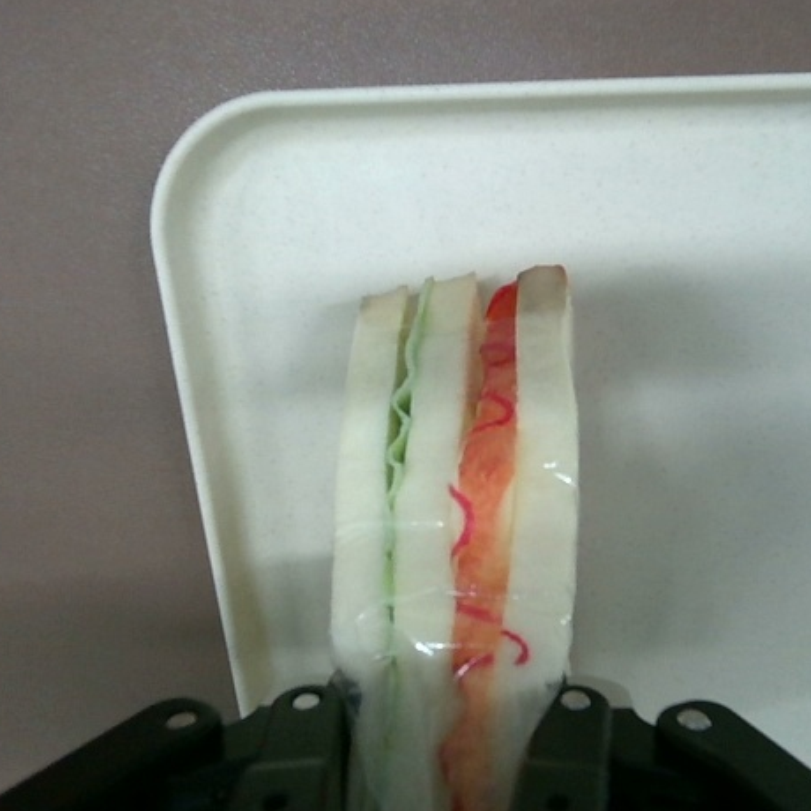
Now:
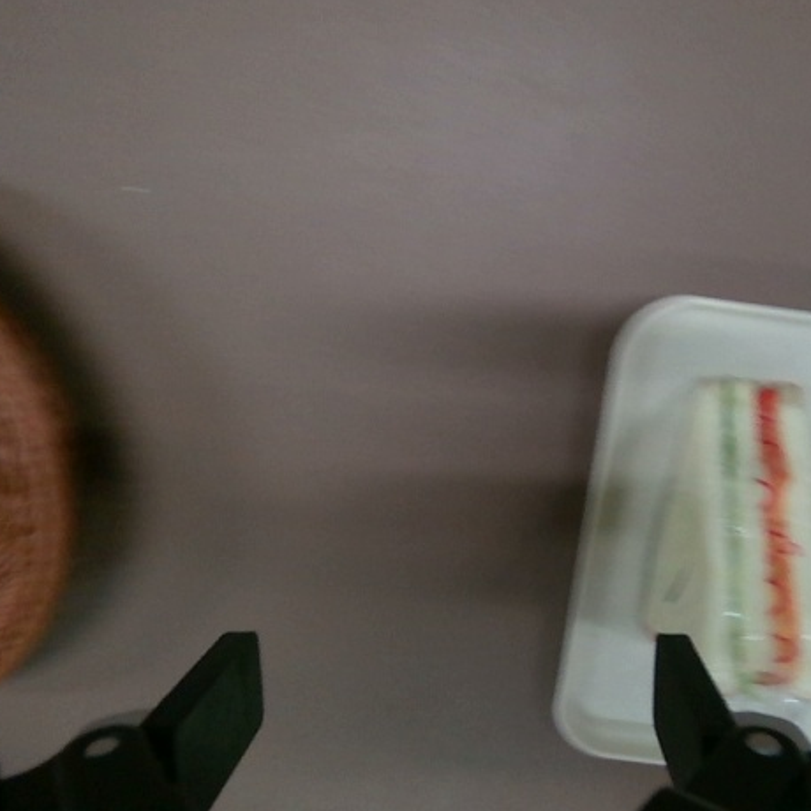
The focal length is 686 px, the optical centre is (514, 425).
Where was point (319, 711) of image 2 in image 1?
out of view
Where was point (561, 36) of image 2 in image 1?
out of view
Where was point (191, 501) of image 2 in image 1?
out of view
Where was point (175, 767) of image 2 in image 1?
on the gripper
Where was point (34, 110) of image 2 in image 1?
out of view
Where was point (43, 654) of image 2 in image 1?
out of view
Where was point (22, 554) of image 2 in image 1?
out of view
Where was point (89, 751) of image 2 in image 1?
on the gripper
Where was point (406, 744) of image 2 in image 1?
out of view
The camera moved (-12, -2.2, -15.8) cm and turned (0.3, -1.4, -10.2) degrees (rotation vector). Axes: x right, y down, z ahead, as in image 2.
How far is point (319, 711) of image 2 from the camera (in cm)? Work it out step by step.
Match in image 1: out of view, so can't triangulate
Depth by eye ≈ 40.6 cm
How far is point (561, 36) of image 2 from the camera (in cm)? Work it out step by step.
Match in image 1: out of view, so can't triangulate
Depth by eye ≈ 30.0 cm
